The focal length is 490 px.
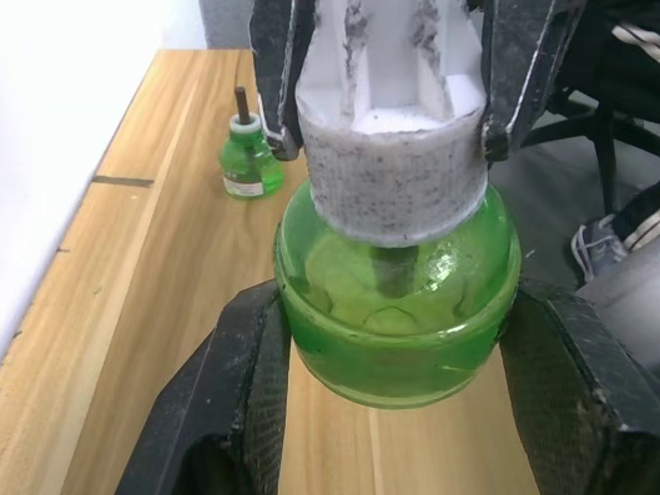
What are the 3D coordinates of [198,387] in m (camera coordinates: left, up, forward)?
(0.017, -0.018, 0.066)

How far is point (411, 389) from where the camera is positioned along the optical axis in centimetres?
8.9

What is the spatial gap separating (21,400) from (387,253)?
0.806 ft

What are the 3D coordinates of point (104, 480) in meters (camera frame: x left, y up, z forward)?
(0.097, -0.101, 0.214)

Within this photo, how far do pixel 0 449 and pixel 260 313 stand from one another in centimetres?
21.7

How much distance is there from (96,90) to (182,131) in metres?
0.069

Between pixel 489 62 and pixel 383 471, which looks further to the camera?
pixel 383 471

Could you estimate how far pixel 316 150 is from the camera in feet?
0.201

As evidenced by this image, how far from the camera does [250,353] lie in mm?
70

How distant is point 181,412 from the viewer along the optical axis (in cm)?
6.3

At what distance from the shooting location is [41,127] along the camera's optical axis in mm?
313

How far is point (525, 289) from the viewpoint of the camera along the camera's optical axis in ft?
0.262

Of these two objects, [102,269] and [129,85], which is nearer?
[102,269]

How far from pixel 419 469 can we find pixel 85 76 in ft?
1.152

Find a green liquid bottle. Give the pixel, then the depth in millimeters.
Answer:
[391,331], 72 millimeters

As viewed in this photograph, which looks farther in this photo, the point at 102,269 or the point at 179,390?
the point at 102,269

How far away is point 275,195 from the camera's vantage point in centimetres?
34.8

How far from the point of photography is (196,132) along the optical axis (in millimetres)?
408
